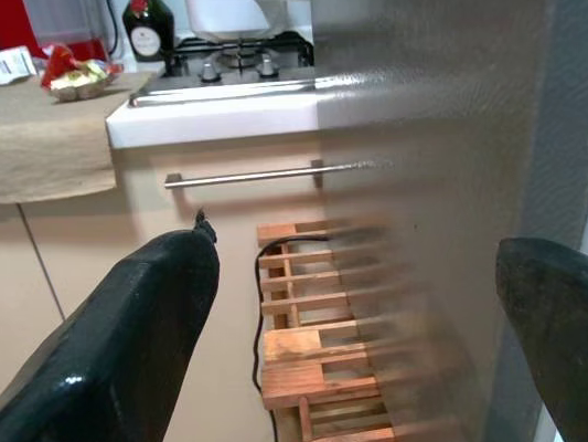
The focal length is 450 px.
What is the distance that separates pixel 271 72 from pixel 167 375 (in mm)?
564

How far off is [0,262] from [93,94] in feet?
0.81

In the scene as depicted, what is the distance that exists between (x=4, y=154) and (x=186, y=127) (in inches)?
7.82

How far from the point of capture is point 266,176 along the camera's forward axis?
547 millimetres

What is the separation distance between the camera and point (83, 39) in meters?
0.83

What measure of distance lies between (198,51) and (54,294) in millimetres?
475

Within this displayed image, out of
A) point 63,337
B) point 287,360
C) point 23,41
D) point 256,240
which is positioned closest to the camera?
point 63,337

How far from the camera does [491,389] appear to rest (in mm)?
147

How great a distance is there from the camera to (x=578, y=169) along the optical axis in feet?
0.36

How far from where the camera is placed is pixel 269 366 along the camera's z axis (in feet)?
1.25

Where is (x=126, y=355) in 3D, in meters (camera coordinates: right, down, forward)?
(-0.023, 0.018, 0.062)

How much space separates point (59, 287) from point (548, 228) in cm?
63.4

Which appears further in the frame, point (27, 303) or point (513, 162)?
point (27, 303)

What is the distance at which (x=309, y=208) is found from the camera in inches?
23.10

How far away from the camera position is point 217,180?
538 millimetres

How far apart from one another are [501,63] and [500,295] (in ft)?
0.20

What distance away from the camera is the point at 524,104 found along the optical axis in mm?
108

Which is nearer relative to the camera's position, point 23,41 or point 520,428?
point 520,428

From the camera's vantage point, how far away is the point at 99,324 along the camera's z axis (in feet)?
0.21

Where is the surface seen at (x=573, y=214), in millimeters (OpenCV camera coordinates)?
(77, -2, 117)

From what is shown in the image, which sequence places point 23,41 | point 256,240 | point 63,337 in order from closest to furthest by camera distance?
point 63,337 → point 256,240 → point 23,41

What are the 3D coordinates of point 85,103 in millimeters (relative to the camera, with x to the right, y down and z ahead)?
(-266, -150, 574)

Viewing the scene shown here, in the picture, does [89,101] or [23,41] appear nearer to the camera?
[89,101]
